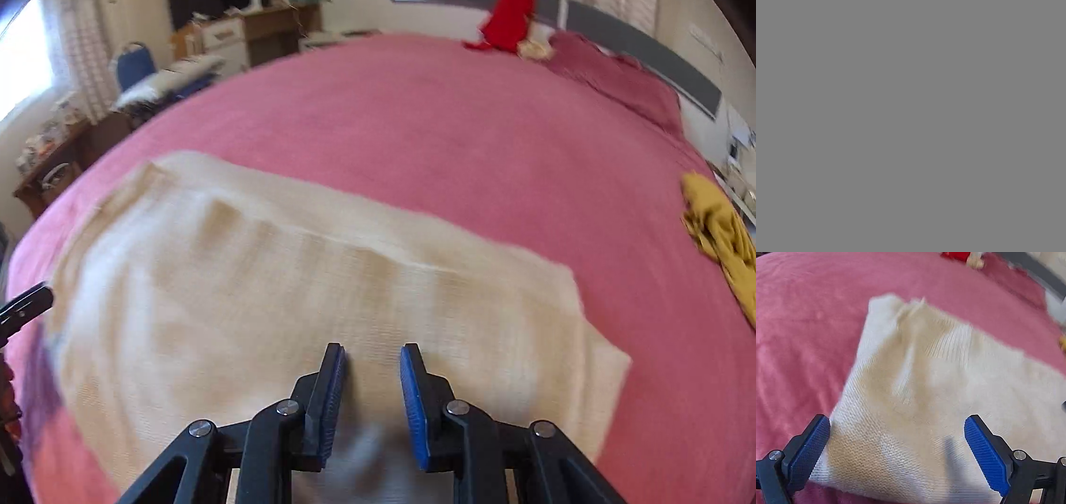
Distance, point (865, 393) to the cream knit garment located at (926, 386)?
6.0 cm

If you measured from the camera, how much farther would point (865, 282) be than the pink bedspread located at (760, 341)?
18.8 cm

How far would I have to move to get from the pink bedspread located at (760, 341) to point (1044, 441) in a straight line?
37.3 cm

how far away is the cream knit garment located at (926, 386) from the camera in this shot
17.6 cm

From where this photo was taken, how far away is point (947, 274)?
66.9 cm

